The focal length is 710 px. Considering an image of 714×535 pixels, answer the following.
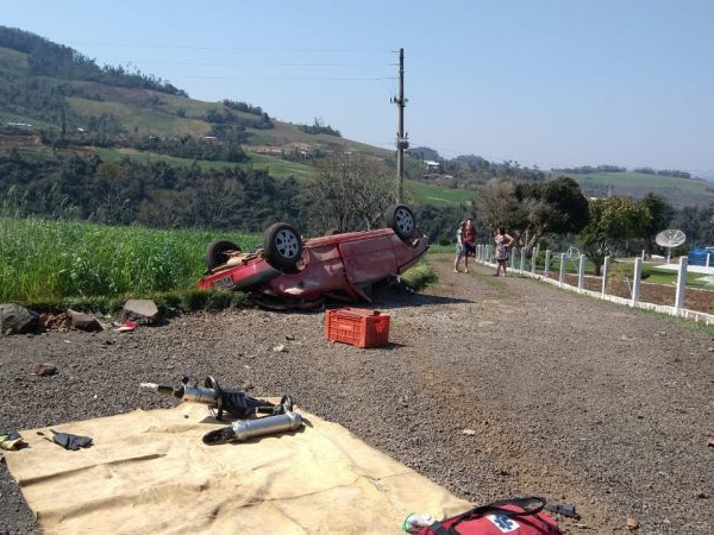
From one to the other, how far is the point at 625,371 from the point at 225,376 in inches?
187

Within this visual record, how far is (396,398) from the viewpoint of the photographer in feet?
22.5

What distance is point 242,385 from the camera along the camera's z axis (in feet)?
23.2

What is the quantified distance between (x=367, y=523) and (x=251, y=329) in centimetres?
616

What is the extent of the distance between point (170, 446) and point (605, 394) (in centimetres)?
462

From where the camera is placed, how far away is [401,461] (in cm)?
524

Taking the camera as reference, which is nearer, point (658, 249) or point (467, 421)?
point (467, 421)

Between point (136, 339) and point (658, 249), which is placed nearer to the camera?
point (136, 339)

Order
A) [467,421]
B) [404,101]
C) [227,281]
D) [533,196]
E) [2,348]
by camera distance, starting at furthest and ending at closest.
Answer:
1. [533,196]
2. [404,101]
3. [227,281]
4. [2,348]
5. [467,421]

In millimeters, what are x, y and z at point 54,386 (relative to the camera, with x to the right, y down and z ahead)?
(-2810, 1109, 6514)

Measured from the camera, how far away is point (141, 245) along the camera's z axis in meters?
13.7

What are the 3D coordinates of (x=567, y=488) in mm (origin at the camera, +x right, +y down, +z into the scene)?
(1495, 1571, 5042)

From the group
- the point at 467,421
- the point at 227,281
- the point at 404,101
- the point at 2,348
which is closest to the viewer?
the point at 467,421

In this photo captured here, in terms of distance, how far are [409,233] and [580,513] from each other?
32.8 feet

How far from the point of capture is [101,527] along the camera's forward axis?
3880 mm

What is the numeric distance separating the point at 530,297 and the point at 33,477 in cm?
1335

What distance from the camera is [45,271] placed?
36.0ft

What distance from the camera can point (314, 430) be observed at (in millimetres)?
5493

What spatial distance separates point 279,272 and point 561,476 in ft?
24.0

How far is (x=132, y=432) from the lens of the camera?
537 centimetres

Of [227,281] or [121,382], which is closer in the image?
[121,382]

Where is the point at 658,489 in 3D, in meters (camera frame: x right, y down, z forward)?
(2.17, 1.59, 5.10)

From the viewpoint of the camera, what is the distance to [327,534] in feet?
12.9
